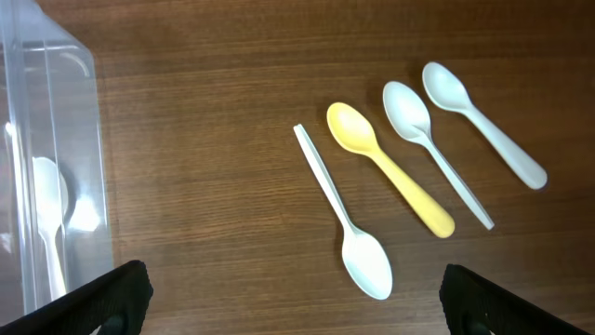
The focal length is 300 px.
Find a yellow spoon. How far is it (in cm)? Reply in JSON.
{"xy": [351, 129], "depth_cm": 27.0}
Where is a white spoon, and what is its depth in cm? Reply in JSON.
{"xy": [364, 256], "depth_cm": 26.3}
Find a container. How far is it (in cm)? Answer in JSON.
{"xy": [50, 129], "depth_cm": 25.9}
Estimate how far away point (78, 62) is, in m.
0.263
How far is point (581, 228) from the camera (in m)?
0.289
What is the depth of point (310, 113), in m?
0.277
